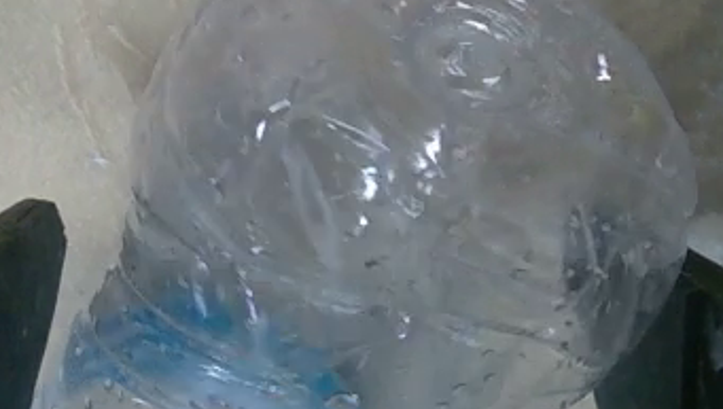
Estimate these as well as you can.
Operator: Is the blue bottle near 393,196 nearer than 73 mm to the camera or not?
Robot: no
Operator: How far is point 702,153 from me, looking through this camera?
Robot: 139 mm
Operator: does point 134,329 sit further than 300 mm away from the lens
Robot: no
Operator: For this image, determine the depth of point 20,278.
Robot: 128 mm
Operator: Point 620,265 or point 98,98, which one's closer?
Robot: point 620,265
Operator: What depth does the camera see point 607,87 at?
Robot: 124 mm
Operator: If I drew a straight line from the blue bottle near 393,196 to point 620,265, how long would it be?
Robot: 32 mm
